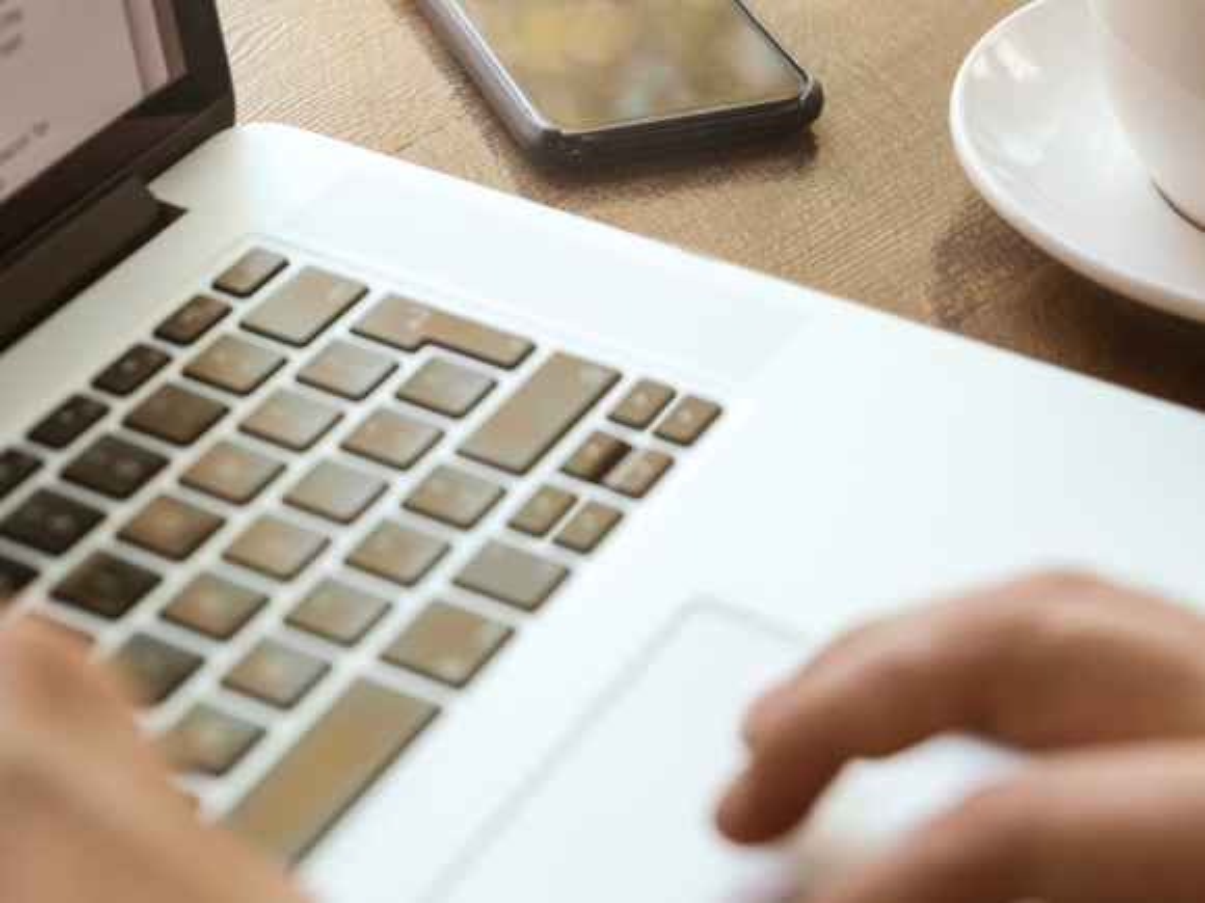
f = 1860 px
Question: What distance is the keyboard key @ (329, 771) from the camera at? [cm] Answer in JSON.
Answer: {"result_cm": 31.0}

